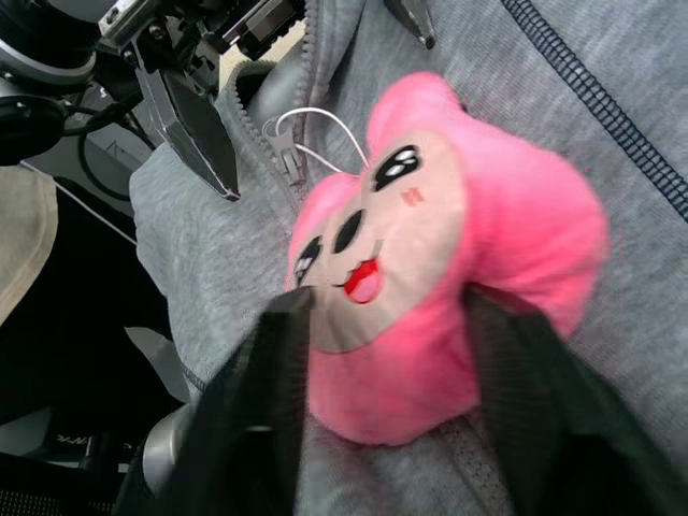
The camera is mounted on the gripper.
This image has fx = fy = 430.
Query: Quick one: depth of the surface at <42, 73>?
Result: around 23.4 centimeters
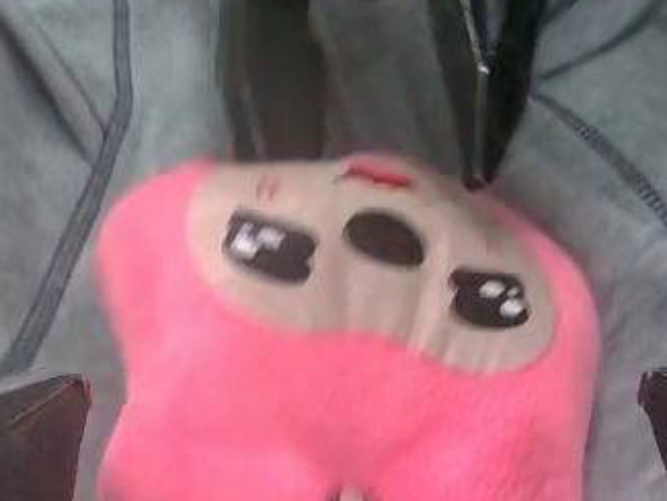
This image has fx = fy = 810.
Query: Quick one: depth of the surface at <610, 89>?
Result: around 22.1 centimeters
